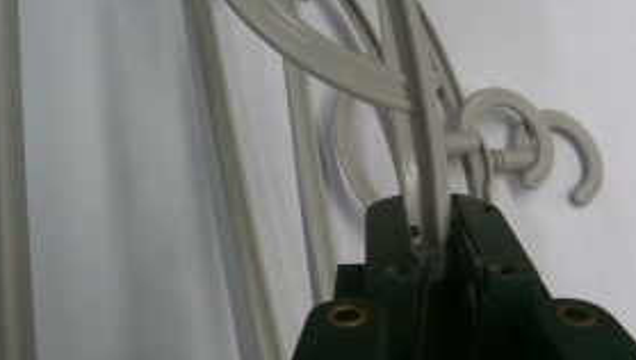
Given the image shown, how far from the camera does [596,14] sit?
35.2cm

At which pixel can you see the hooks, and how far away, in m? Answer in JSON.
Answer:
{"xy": [520, 149], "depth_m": 0.278}

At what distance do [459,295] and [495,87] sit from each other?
25.0cm

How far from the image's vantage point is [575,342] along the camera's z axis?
61 mm

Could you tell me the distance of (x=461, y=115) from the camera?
0.273 meters

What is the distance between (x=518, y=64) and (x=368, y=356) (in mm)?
300

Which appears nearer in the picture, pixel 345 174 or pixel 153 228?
pixel 153 228

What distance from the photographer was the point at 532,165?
10.90 inches

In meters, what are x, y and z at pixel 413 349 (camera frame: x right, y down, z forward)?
(0.015, 0.027, 0.075)

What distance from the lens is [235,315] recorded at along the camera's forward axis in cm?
22.5

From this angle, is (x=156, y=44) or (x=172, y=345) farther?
(x=156, y=44)

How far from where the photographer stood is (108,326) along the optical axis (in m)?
0.215

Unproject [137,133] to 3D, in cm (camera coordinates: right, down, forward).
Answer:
(-8.5, -2.2, 25.1)

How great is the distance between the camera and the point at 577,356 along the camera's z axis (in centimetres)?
5.8

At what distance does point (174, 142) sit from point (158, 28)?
66 mm

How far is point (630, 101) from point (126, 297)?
1.098 ft

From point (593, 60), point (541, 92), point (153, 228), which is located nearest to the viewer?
point (153, 228)

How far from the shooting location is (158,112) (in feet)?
0.842
